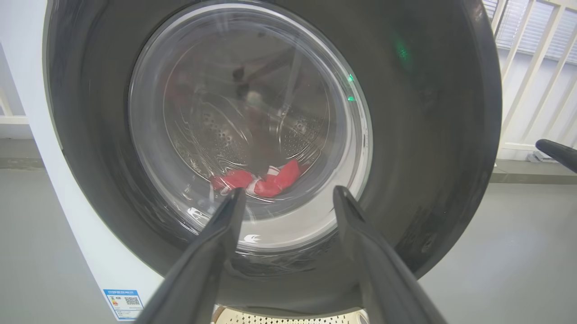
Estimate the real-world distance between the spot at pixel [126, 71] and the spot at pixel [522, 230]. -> I get 58.3in.
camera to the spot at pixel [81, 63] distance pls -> About 9.4in from the camera.
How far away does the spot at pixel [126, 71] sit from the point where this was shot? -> That's 10.8in.
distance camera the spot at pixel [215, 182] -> The camera is 16.6in from the spot at pixel [215, 182].
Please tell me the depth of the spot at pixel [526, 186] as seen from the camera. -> The depth is 52.4in.
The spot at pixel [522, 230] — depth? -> Estimated at 37.0in.
